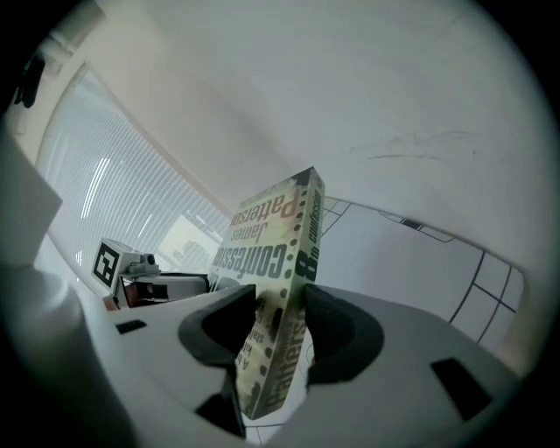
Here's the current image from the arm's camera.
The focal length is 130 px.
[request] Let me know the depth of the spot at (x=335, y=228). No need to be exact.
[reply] 12 in.
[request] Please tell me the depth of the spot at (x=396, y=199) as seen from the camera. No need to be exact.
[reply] 8 in.
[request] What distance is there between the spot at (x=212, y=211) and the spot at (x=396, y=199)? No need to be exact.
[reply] 22 in.
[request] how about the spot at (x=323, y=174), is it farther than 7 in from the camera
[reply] Yes.
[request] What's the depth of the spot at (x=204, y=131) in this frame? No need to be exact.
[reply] 15 in.
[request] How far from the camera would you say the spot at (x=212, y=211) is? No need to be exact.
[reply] 19 in.
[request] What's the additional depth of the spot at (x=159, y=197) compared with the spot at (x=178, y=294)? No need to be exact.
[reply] 11 in.
